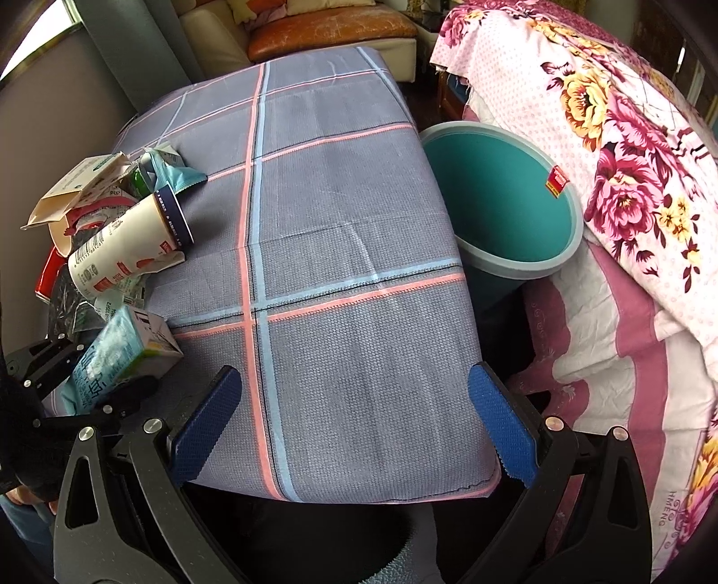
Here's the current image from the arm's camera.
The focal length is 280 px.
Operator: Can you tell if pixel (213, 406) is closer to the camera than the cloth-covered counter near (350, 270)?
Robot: yes
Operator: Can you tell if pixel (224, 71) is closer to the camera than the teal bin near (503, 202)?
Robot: no
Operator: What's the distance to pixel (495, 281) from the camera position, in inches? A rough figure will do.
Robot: 11 in
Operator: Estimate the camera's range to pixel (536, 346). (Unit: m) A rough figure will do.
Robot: 0.42 m
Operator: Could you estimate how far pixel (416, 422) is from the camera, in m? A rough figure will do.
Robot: 0.14 m
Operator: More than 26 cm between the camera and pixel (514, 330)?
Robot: yes
